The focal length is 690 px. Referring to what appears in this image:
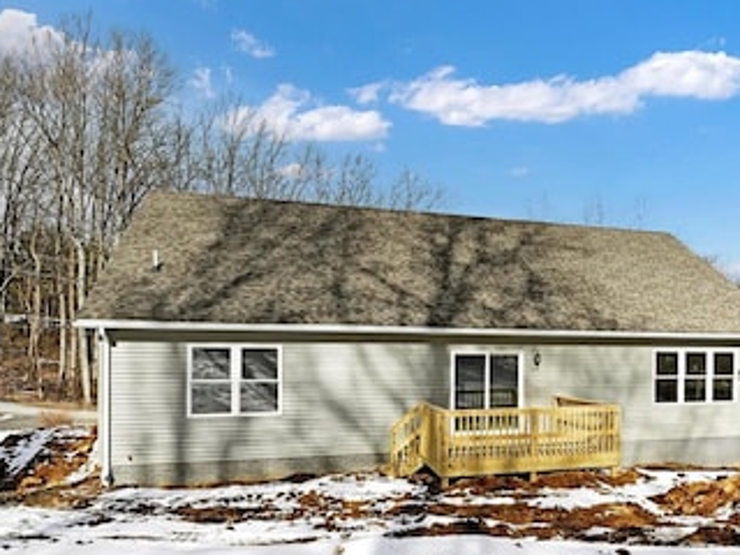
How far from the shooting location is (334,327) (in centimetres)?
1224

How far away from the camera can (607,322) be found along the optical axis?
43.7 feet

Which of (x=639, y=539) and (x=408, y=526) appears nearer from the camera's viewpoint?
(x=639, y=539)

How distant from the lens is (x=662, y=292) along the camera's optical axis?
14766 mm

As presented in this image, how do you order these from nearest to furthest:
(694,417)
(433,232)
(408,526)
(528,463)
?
(408,526)
(528,463)
(694,417)
(433,232)

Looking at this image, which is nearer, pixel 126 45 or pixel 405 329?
pixel 405 329

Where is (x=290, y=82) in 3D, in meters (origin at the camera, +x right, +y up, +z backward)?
(-3.00, 7.95, -31.01)

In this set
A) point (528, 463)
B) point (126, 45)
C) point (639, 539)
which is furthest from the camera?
point (126, 45)

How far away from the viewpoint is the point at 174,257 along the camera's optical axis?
13682mm

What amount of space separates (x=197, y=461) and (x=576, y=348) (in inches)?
284

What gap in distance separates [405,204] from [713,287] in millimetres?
24403

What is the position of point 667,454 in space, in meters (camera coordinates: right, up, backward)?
(6.15, -3.65, -13.17)

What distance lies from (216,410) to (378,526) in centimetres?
490

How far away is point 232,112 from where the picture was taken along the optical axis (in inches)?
1423

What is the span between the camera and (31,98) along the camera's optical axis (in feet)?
116

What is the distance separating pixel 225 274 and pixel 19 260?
28.6m

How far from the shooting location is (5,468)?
46.4 feet

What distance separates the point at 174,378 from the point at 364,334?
10.3ft

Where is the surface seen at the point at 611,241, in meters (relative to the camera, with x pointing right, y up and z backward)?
(6.17, 0.93, -16.98)

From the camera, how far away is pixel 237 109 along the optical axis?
3611 centimetres

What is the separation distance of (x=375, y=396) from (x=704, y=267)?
937 centimetres

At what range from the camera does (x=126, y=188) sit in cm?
3195
